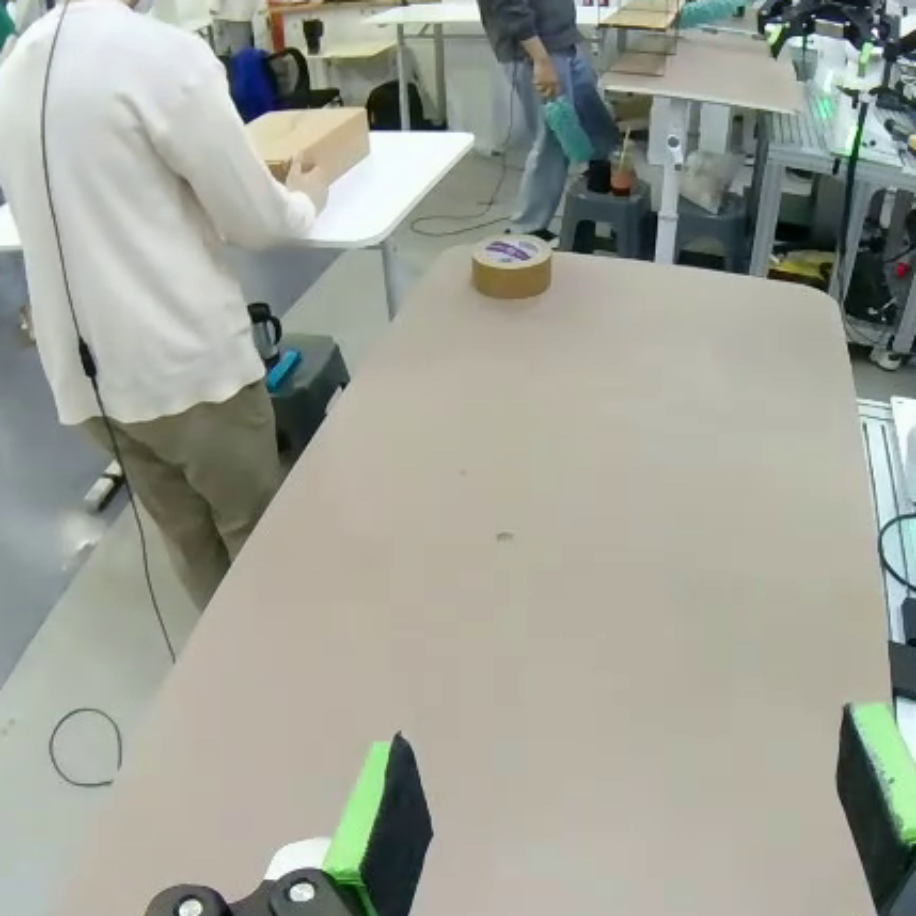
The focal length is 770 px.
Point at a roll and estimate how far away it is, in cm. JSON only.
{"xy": [511, 265], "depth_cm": 100.4}
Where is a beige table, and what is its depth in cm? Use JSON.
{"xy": [603, 545], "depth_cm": 71.4}
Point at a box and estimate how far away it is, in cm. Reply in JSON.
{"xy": [306, 137], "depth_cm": 129.6}
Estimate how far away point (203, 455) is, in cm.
111.7
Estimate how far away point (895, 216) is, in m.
2.242
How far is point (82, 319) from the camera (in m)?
0.906
